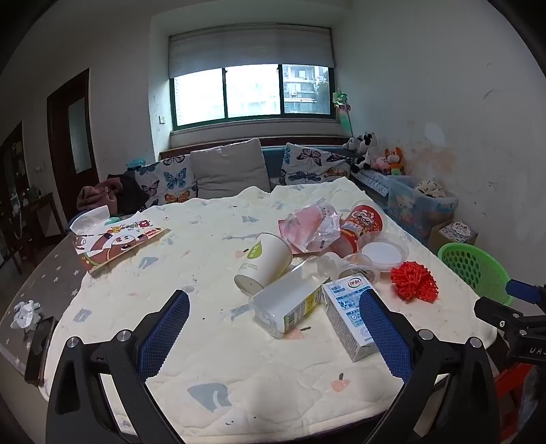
Could you estimate how far the pale quilted cloth located at (212, 355) is from the camera? Answer in m.
Answer:
The depth is 0.221 m.
Estimate how far from the lens the picture book located at (113, 242) is. Answer in m.
Answer:
That's 0.443 m.
Where along the depth axis is the red noodle cup located at (365, 220), counting from the camera? Answer in m.
Answer:
The red noodle cup located at (365, 220) sits about 0.371 m away.
I need to know: is the storage box located at (419, 204) nearer the camera than the white paper cup located at (264, 261) is? Yes or no?
Answer:
No
Which one is farther, camera-wise: the spot at (270, 55) or the white milk carton located at (347, 314)?
Answer:
Looks like the spot at (270, 55).
Report the depth value at the spot at (243, 219). Answer in m.
Answer:
I'd say 0.550 m.
Let me know the depth of the spot at (150, 328). Answer in m.
Answer:
Its depth is about 0.072 m.
